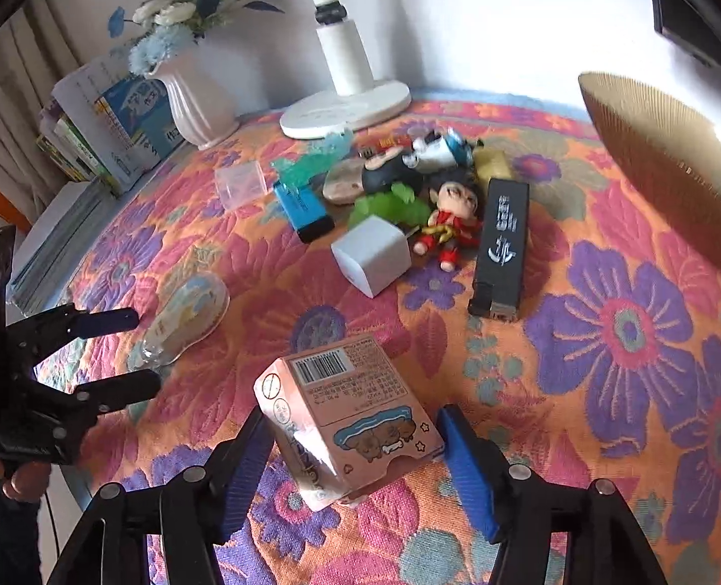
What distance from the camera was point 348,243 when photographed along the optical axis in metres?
0.15

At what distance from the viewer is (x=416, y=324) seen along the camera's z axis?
144 millimetres

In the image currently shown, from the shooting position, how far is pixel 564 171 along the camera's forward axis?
19.2cm

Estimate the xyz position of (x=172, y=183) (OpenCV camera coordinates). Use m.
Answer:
(-0.243, -0.151, 0.339)

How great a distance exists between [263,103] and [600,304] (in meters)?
0.57

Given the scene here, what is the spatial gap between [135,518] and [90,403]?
0.336ft

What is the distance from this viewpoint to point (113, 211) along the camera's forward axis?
1.403 ft

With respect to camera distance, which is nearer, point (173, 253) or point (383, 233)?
point (383, 233)

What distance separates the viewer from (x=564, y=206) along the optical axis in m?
0.17

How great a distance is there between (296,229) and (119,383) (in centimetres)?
14.0

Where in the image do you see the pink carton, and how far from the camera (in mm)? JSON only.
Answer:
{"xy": [345, 418], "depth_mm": 91}

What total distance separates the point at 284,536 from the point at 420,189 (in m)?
0.18

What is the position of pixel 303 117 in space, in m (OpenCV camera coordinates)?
(-0.064, -0.206, 0.317)

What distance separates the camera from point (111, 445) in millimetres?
136

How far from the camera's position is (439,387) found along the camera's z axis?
123 millimetres

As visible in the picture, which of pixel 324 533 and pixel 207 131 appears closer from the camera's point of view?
pixel 324 533

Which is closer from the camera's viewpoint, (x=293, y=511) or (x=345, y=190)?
(x=293, y=511)

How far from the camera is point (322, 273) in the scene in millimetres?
178
